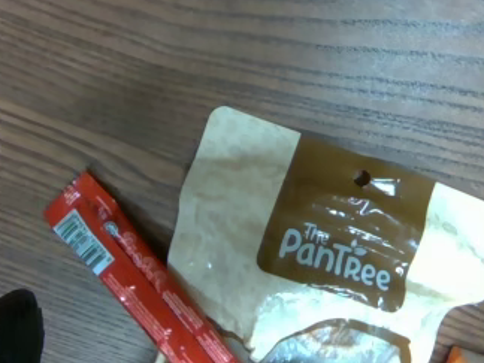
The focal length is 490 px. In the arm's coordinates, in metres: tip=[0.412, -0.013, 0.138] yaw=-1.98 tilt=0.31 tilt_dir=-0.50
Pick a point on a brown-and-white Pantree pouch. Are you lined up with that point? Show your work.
Brown-and-white Pantree pouch: pixel (329, 251)
Spot straight below the gripper: (279, 178)
Offset right in the picture ≈ 0.022 m
Offset up in the picture ≈ -0.032 m
Picture right, in the arm's axes = (cos(yaw), sin(yaw)) = (cos(-1.98), sin(-1.98)) = (-0.398, -0.917)
Picture up, in the arm's axes = (-sin(yaw), cos(yaw)) = (0.917, -0.398)
Move = offset right × picture right + offset up × picture up = 0.022 × (-0.398, -0.917) + (-0.032) × (0.917, -0.398) = (-0.038, -0.007) m
New position = tip + move = (0.412, -0.013) + (-0.038, -0.007) = (0.374, -0.020) m
Length of the move = √((-0.038)² + (-0.007)²) = 0.039 m
Lined up (within 0.02 m)? 0.039 ≥ 0.02, so no
